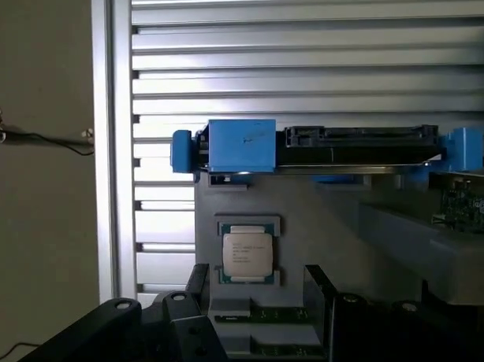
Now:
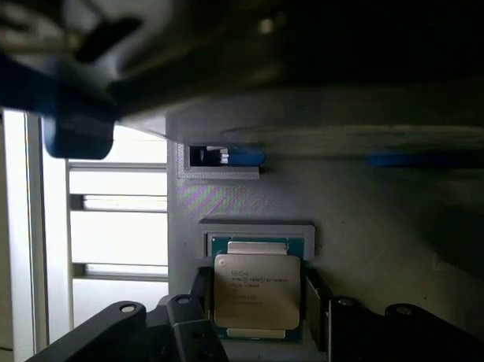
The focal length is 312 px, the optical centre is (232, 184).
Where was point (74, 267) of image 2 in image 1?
[136, 245]
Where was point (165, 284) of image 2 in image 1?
[193, 254]
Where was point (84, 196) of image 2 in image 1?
[141, 201]
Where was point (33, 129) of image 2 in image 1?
[112, 161]
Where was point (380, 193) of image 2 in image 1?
[318, 198]
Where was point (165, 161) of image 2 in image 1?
[193, 180]
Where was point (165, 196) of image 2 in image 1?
[193, 201]
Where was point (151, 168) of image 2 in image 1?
[184, 184]
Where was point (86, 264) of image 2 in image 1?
[143, 244]
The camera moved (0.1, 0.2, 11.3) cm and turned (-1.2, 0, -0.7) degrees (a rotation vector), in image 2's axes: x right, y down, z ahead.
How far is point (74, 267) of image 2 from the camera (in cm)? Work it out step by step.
In image 1: (136, 245)
Lens distortion: small
Corrected for the turn = (136, 245) rotated by (1.2, 0, 0.7) degrees = (136, 237)
Shift in x = 136 − 74 = 62 px
Pixels from centre = 136 − 232 = -96 px
Depth = (focal length × move right − pixels from centre × move ahead) / shift = (312 × 0.1 − (-96) × 11.3) / 62 = (31.2 − (-1084.8)) / 62 = 1116 / 62 = 18.0 cm
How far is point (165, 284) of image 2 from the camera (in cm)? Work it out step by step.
In image 1: (193, 254)
Lens distortion: small
Corrected for the turn = (193, 254) rotated by (1.2, 0, 0.7) degrees = (192, 247)
Shift in y = 247 − 284 = -37 px
Pixels from centre = 247 − 184 = 63 px
Depth = (focal length × move down − pixels from centre × move ahead) / shift = (312 × 0.2 − 63 × 11.3) / (-37) = (62.4 − 711.9) / (-37) = -649.5 / (-37) = 17.6 cm
